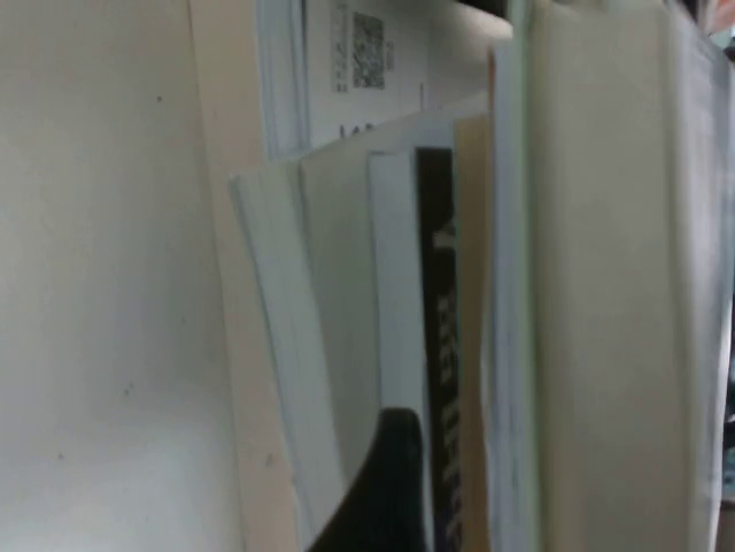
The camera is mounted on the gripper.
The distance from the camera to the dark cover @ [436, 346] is 20 cm.
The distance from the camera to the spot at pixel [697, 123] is 13 cm.
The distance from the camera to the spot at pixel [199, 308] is 22 cm.
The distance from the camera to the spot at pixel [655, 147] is 13 cm.
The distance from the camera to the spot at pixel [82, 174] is 19 cm.
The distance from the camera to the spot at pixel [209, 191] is 23 cm.
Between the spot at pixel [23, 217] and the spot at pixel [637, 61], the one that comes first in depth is the spot at pixel [637, 61].
